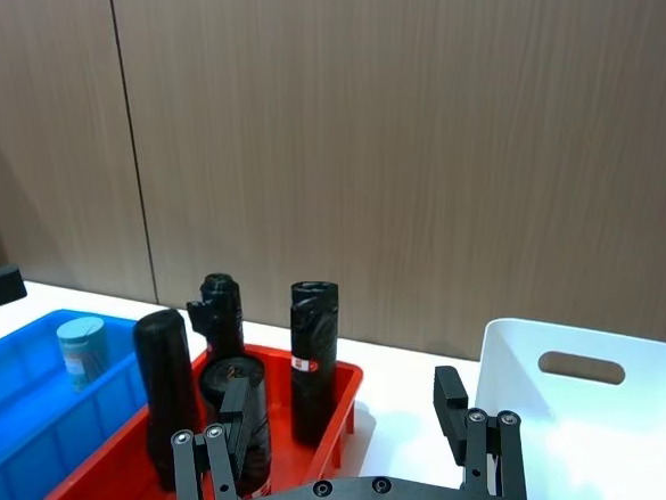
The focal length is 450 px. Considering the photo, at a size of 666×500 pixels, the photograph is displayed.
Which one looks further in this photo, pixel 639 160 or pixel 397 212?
pixel 397 212

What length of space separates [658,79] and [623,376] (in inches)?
13.05

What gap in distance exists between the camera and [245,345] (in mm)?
506

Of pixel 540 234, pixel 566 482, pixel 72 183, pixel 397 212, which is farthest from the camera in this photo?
pixel 72 183

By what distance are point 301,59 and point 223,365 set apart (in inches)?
15.11

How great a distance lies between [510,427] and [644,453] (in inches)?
16.30

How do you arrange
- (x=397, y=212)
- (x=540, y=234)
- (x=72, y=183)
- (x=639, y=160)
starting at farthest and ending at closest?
(x=72, y=183) > (x=397, y=212) > (x=540, y=234) > (x=639, y=160)

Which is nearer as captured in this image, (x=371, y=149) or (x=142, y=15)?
(x=371, y=149)

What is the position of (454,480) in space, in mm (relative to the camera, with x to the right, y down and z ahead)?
(115, 217, 421)

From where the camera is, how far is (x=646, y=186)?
1.512 feet

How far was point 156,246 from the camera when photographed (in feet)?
2.317

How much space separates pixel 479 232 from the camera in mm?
539

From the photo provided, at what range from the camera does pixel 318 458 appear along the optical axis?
1.166ft

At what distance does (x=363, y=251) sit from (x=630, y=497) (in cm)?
37.1

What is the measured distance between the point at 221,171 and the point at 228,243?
0.107 meters

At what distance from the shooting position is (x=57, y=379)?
557mm

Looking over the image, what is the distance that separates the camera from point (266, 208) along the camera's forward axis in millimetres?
623

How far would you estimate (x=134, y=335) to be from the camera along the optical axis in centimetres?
35.9

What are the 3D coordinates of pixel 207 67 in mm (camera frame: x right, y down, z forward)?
(-163, -238, 580)

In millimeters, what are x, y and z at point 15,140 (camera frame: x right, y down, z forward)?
(-517, -178, 720)

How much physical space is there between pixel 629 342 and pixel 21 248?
3.074 feet

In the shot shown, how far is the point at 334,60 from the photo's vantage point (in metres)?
0.524

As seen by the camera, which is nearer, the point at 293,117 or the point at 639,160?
the point at 639,160
